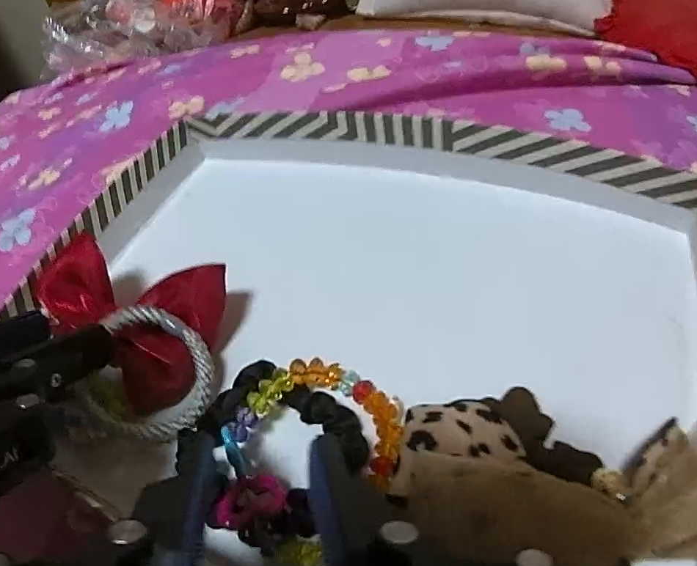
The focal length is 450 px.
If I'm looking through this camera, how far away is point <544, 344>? about 169 millimeters
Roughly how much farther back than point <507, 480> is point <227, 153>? about 197 millimeters
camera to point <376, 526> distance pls about 79 millimeters
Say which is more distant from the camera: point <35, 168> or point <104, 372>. point <35, 168>
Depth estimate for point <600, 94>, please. about 316 millimeters
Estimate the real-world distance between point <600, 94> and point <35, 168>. about 563 millimeters
